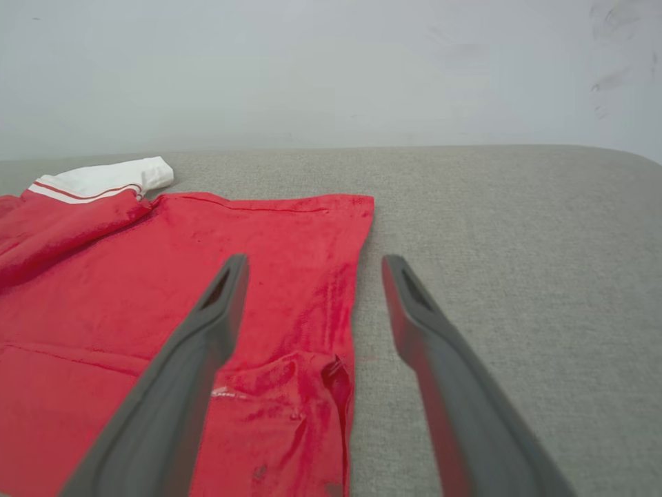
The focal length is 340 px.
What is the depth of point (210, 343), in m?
0.078
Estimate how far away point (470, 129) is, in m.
0.527
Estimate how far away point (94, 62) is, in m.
0.538
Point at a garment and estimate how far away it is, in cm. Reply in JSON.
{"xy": [63, 275], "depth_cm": 26.5}
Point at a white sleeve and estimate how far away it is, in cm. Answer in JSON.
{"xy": [81, 185], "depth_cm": 36.9}
